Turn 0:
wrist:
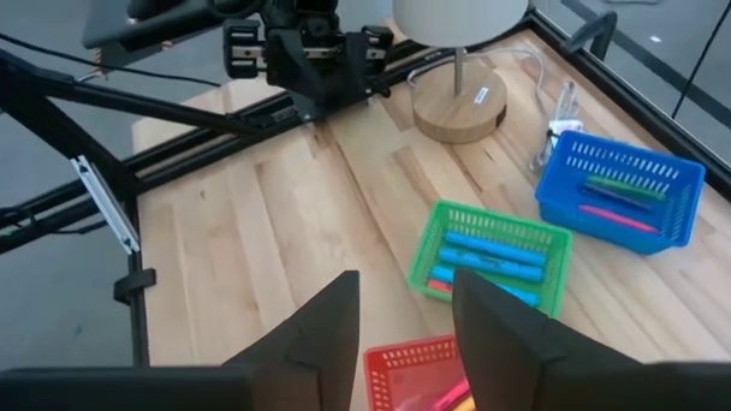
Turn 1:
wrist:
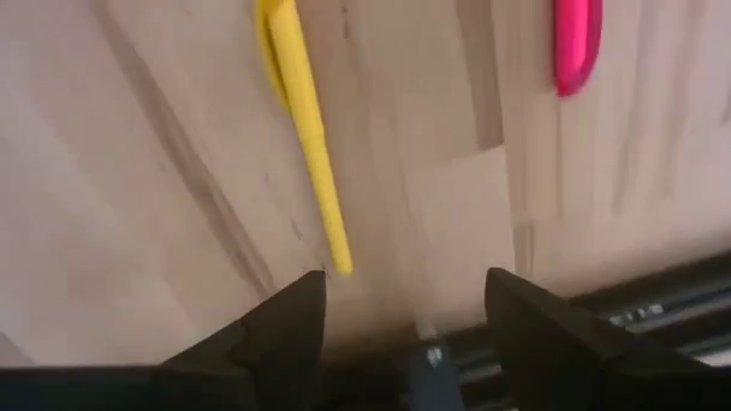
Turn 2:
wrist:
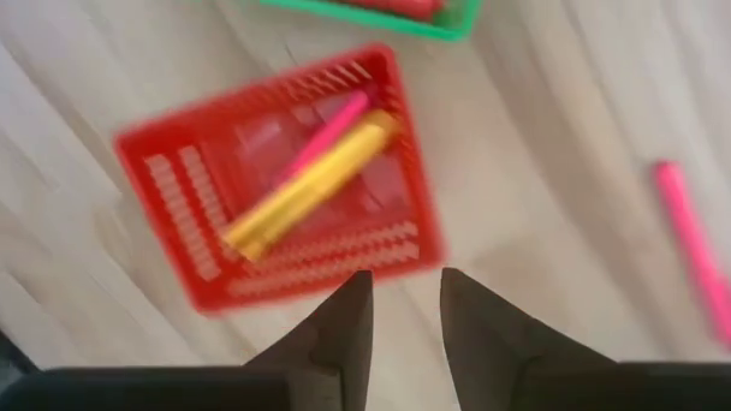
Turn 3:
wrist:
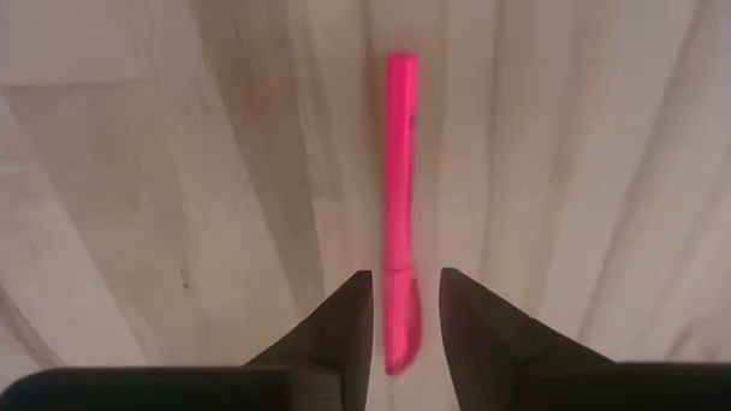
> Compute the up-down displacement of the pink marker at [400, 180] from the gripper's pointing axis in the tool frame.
2.1 centimeters up
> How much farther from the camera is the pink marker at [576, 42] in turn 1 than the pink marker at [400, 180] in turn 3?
2.2 centimeters
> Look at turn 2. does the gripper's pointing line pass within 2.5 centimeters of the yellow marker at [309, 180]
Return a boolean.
false
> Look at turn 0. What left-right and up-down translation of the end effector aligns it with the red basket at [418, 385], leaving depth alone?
4.0 centimeters right, 25.6 centimeters down
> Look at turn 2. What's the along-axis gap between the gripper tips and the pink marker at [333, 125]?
13.5 centimeters
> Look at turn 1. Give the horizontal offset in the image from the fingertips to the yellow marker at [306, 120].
3.8 centimeters left
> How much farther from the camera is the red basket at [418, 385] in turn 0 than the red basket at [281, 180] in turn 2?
16.4 centimeters
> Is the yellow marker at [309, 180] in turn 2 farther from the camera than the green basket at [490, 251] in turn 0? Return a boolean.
false
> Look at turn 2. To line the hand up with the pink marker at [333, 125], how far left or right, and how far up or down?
3.3 centimeters left, 2.7 centimeters up
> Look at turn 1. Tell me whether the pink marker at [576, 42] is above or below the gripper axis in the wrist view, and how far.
6.8 centimeters up
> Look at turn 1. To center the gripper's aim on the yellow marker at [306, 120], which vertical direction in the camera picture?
up
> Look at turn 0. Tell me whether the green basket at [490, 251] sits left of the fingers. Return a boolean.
false
